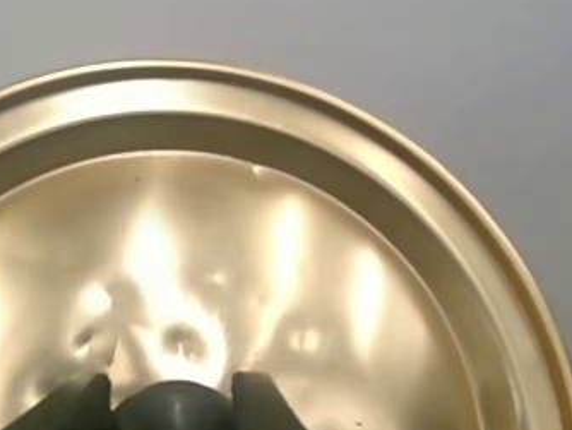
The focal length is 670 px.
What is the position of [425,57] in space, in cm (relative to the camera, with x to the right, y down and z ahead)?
(7.6, -8.6, 37.4)

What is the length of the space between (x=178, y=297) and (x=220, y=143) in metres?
0.038

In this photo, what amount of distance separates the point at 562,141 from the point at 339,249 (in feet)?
0.963

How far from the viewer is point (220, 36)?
353 mm

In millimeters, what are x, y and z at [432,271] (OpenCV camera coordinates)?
(34, 13, 157)

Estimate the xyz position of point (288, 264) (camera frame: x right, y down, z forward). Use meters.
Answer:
(0.000, 0.012, 0.158)

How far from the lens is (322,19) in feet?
1.176

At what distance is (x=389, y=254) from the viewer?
16.1 centimetres

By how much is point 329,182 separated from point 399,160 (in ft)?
0.057

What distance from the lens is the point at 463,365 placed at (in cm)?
15.5

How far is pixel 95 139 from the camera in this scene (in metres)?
0.157

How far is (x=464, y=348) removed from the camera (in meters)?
0.155

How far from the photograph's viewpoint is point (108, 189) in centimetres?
15.9

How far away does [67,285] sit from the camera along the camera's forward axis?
0.496 ft

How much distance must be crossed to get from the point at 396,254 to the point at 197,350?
0.171ft

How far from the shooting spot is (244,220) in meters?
0.160

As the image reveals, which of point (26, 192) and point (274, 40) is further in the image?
point (274, 40)

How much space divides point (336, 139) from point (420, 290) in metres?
0.041

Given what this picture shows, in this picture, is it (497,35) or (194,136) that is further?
(497,35)

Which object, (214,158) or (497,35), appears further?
(497,35)

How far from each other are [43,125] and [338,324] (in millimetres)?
83
